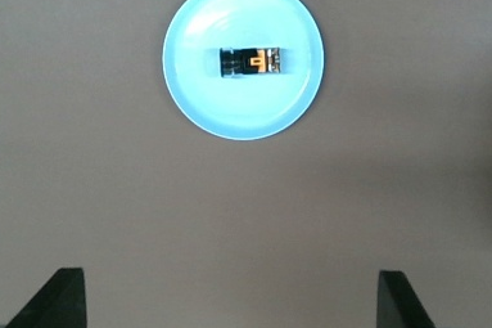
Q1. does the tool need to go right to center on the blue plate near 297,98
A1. yes

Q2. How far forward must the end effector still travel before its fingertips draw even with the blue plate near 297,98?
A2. 432 mm

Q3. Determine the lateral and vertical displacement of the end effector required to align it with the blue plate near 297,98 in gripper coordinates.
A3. 51 mm to the right; 38 mm up

